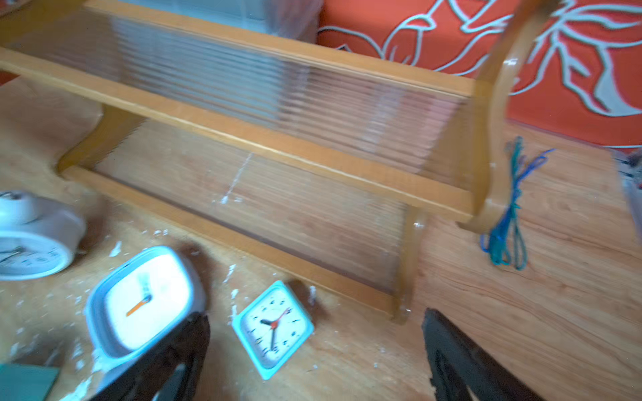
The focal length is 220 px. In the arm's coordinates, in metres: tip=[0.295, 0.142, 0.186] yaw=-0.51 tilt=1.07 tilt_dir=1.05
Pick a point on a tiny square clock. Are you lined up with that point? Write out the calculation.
Tiny square clock: pixel (273, 326)
Where the gripper would land if it went straight down: (311, 346)
Offset right in the image ≈ -0.039 m
Offset up in the image ≈ 0.015 m
Image right, in the arm's axes = (cos(yaw), sin(yaw)) = (cos(-0.51), sin(-0.51)) = (0.873, -0.488)
Image up, in the arm's axes = (-sin(yaw), cos(yaw)) = (0.488, 0.873)
Move = offset right × image right + offset up × image up = -0.039 × (0.873, -0.488) + 0.015 × (0.488, 0.873) = (-0.027, 0.032) m
Target = tip + move = (0.295, 0.142) + (-0.027, 0.032) = (0.268, 0.174) m
Distance to move = √((-0.027)² + 0.032²) = 0.042 m
Lined up (within 0.02 m)? 0.042 ≥ 0.02, so no
